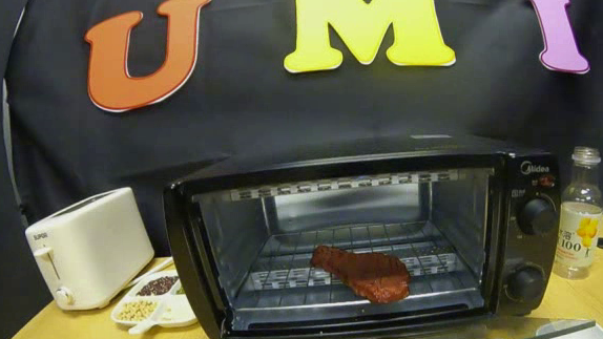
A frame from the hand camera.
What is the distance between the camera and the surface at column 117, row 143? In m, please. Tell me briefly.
Maybe 0.630 metres.
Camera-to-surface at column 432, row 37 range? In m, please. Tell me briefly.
That's 0.587 metres.
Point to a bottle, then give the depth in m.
column 581, row 214, 0.282 metres
